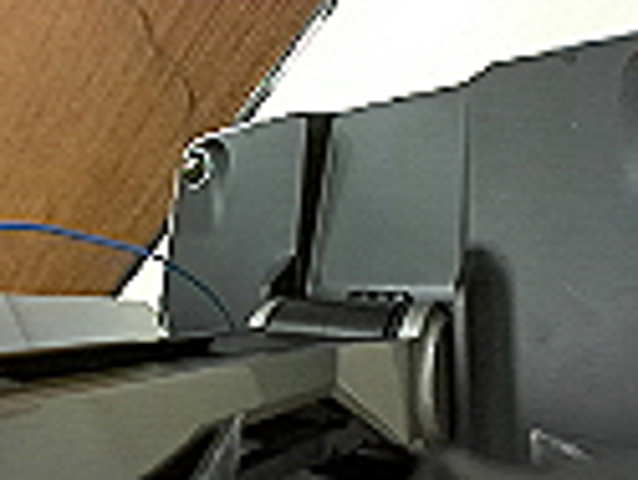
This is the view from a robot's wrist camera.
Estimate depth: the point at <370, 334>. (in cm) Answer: 35.4 cm
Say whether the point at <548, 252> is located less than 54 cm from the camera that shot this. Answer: Yes
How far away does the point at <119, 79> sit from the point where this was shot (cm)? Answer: 109.8 cm
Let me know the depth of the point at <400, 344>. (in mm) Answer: 320 mm
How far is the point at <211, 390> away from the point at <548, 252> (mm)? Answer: 314 mm
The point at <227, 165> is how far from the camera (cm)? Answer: 61.6 cm
